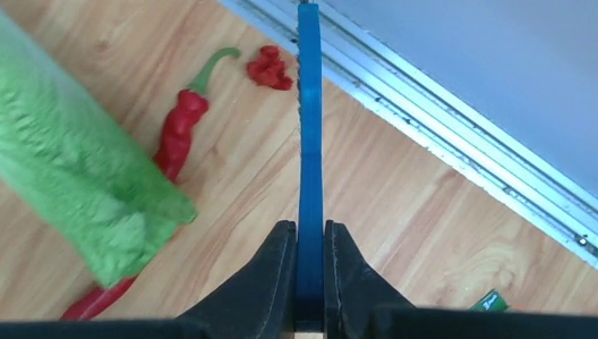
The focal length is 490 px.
How long would a straight line from the thin blue plastic strip @ (308, 136) to the pale green cabbage @ (26, 102) be? I need it in inches. Number only.
10.0
How long would a straight line from the long red chili pepper @ (177, 130) to the spot at (540, 243) be? I need it in inches. Number only.
12.6
How long would a straight line from the spot at (485, 192) to the spot at (221, 92) be? I need it in inches. Number only.
9.4
How long would a straight line from the spot at (15, 145) to the spot at (86, 251) be? I need it in inches. Number only.
3.2
How long would a straight line from the spot at (565, 15) to the spot at (74, 287) be? I need it in inches. Number only.
15.5
At what distance from the camera does the thin blue plastic strip @ (308, 136) appear? I need it in inches. Number only.
5.4
